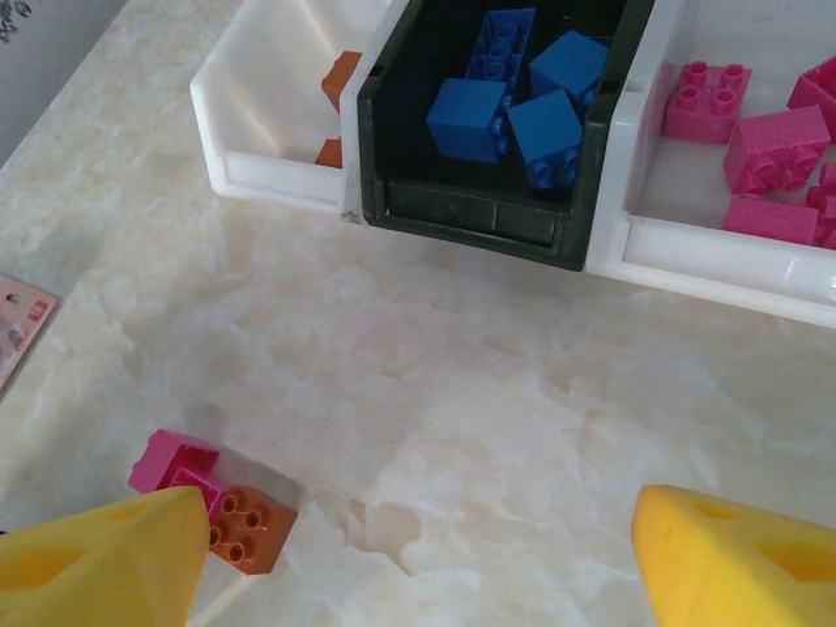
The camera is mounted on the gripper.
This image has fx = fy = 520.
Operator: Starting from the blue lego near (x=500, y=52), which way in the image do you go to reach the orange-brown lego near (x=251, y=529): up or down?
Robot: down
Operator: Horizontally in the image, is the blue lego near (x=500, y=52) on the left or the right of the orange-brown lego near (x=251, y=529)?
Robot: right
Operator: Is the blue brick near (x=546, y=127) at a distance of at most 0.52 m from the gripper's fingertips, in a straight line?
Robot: yes
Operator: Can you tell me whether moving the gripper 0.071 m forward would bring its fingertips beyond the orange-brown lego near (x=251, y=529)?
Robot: no
